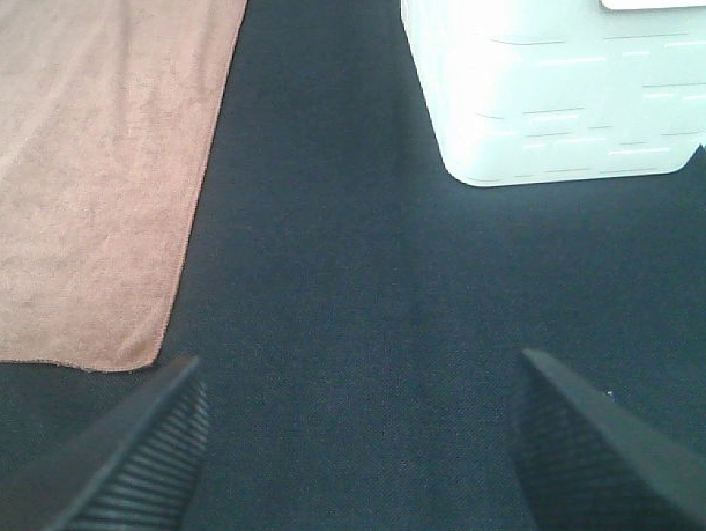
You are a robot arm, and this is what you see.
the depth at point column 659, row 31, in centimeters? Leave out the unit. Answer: 36.7
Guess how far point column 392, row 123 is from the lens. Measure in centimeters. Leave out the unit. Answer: 53.6
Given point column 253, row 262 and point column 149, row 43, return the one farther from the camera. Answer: point column 149, row 43
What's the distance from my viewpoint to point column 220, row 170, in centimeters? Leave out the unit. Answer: 49.3
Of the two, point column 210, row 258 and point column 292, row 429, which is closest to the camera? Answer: point column 292, row 429
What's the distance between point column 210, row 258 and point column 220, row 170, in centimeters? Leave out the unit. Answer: 9.5
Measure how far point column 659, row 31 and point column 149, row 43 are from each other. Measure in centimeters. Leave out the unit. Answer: 48.0
